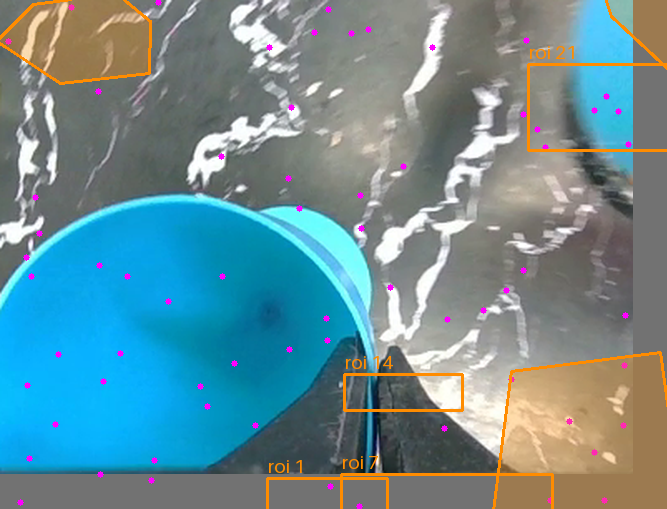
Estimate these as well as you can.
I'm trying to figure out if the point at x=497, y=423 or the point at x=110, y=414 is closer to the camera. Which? the point at x=110, y=414
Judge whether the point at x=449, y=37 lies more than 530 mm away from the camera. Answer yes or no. no
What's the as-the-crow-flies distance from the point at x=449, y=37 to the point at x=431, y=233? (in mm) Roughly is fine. 105 mm
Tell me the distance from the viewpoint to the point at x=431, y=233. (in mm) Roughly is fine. 350 mm
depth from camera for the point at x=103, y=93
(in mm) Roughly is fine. 349 mm
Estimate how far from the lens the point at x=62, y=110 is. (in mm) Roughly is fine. 349 mm
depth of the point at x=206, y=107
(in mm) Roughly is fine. 349 mm
